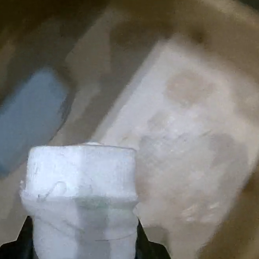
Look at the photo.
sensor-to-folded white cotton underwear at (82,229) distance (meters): 0.083
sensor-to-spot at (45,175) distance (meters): 0.088
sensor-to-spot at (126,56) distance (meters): 0.220
